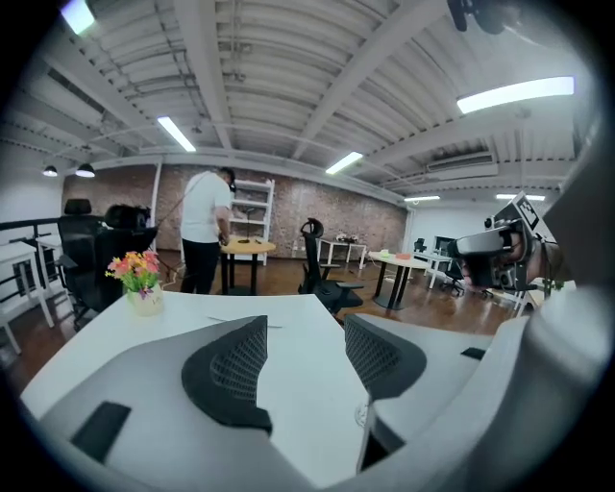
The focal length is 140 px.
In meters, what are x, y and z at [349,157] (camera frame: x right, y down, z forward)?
(0.798, -1.675, 2.449)

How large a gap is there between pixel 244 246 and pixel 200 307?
1294 millimetres

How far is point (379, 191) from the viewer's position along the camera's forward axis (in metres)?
5.028

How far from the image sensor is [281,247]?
4117 millimetres

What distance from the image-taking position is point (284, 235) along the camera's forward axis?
161.32 inches

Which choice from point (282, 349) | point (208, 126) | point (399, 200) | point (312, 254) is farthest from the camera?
point (399, 200)

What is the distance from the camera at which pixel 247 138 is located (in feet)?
9.421

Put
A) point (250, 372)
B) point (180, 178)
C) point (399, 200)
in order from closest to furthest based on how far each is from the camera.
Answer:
point (250, 372)
point (180, 178)
point (399, 200)

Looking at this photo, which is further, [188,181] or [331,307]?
[188,181]

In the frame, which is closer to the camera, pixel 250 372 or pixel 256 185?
pixel 250 372

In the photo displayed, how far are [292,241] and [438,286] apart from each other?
4.383m

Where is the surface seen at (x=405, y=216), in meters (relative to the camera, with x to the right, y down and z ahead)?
(4.553, -1.321, 5.880)

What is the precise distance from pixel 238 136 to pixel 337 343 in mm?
4065

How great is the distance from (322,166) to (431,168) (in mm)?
2994

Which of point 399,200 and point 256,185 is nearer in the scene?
point 256,185

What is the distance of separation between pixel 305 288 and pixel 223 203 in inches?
41.21

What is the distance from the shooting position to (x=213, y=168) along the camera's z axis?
3.106 meters

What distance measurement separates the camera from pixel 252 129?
2.040 metres

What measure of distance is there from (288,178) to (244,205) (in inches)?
56.65

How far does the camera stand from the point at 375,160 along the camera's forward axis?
3.121 metres

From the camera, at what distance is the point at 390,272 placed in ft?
13.216

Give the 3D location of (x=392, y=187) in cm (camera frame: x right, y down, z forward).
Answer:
(319.0, -215.2, 476.7)

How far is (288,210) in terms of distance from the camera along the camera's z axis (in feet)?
13.174
